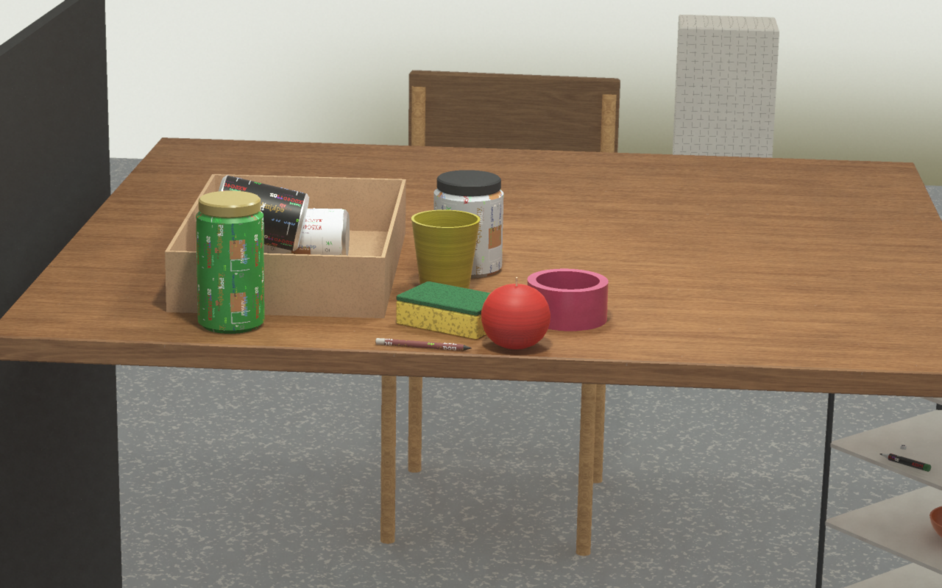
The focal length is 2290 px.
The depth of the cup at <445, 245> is 2.77 m.
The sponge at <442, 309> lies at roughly 2.65 m from the camera.
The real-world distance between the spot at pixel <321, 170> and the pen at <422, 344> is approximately 0.85 m.
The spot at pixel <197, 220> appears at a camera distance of 2.62 m.
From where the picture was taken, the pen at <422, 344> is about 2.60 m away.
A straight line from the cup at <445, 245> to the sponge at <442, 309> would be 0.14 m long.
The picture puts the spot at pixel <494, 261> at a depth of 2.88 m.
